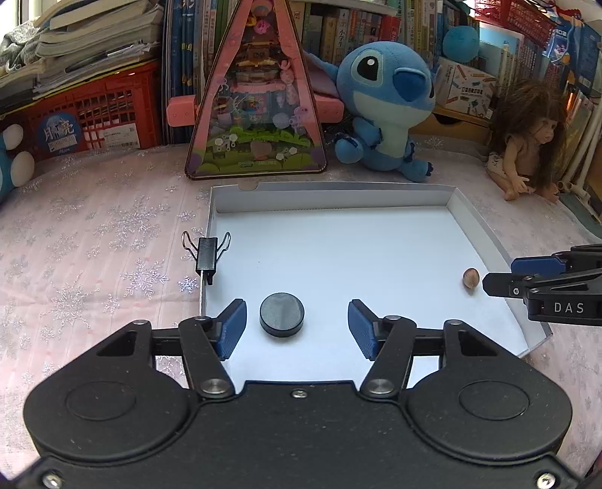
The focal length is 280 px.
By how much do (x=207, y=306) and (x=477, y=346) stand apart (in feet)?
0.588

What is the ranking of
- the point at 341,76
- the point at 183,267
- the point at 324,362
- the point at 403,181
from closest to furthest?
1. the point at 324,362
2. the point at 183,267
3. the point at 341,76
4. the point at 403,181

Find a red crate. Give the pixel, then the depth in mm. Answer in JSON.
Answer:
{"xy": [94, 113], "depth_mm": 309}

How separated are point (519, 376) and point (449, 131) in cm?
52.0

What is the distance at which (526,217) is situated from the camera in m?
0.363

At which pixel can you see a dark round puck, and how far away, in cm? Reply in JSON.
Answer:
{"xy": [281, 314], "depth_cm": 19.9}

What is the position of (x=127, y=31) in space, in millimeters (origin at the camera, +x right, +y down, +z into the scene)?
(-221, -264, 234)

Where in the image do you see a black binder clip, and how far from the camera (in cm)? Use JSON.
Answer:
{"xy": [206, 253], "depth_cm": 20.3}

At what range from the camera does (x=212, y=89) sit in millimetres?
263

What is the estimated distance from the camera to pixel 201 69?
12.83 inches

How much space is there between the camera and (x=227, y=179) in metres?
0.340

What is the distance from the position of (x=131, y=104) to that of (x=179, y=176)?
147mm

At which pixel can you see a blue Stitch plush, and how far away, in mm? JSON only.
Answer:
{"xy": [387, 105], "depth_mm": 307}

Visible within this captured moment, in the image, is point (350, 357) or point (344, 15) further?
point (344, 15)

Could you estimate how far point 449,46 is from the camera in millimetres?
368

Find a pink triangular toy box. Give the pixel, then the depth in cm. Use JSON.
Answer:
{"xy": [259, 105], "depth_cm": 30.1}

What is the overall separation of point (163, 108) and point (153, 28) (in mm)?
128

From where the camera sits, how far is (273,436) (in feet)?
0.143

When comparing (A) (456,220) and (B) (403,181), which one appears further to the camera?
(B) (403,181)

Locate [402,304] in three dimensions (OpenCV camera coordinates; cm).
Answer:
(9.0, 5.9, 22.9)

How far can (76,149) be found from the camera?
0.336 meters

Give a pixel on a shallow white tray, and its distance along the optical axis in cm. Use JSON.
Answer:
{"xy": [331, 195], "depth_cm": 29.9}

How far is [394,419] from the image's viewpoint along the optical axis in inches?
1.84
